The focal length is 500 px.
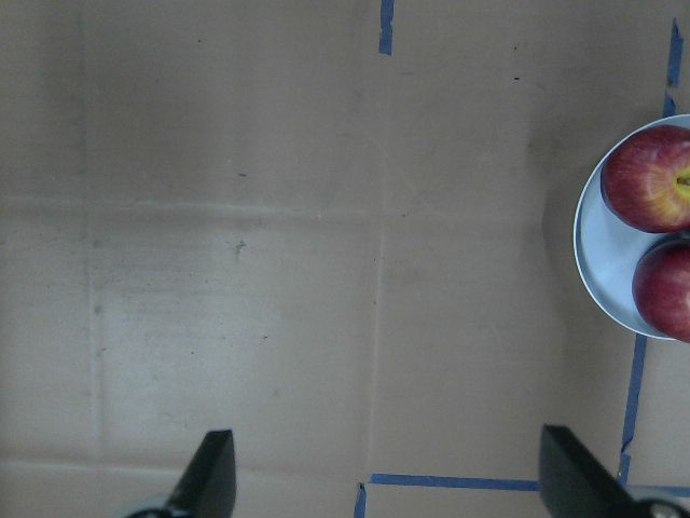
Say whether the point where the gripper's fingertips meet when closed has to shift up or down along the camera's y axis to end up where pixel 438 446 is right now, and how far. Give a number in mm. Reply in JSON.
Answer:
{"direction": "down", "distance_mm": 112}

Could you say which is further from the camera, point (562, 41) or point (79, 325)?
point (79, 325)

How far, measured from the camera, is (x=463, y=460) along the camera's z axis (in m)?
0.452

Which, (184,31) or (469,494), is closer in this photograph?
(184,31)

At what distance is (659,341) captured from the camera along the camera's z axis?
435 mm

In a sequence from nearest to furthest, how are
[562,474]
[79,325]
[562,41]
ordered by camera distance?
[562,474], [562,41], [79,325]

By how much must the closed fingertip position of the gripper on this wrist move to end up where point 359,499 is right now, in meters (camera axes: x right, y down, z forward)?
(-0.003, 0.164, 0.298)

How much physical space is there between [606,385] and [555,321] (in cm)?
7.6

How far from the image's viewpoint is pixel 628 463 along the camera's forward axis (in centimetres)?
45.1

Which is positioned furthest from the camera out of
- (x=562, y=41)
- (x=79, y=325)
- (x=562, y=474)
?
(x=79, y=325)

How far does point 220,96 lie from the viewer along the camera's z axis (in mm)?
411

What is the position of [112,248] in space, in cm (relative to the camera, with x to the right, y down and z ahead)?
(-20.6, -0.6, 42.9)

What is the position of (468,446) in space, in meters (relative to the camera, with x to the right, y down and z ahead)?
(0.106, 0.172, 0.450)

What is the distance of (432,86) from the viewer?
40.8 centimetres

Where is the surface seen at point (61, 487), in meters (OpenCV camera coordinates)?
(-0.269, 0.215, 0.460)

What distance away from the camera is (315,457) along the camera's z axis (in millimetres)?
453

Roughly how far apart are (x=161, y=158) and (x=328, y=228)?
0.152 metres

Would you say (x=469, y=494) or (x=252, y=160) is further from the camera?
(x=469, y=494)

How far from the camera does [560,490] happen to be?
132 millimetres

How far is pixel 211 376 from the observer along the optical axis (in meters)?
0.443

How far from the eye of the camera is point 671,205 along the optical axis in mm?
348

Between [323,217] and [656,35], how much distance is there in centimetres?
30.8

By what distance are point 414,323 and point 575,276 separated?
0.470 ft

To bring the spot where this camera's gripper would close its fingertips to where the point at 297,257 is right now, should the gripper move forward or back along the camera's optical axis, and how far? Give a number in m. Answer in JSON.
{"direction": "forward", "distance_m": 0.269}

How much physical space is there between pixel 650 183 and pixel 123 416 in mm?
471

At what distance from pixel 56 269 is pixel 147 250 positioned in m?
0.082

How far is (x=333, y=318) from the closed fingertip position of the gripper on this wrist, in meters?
0.277
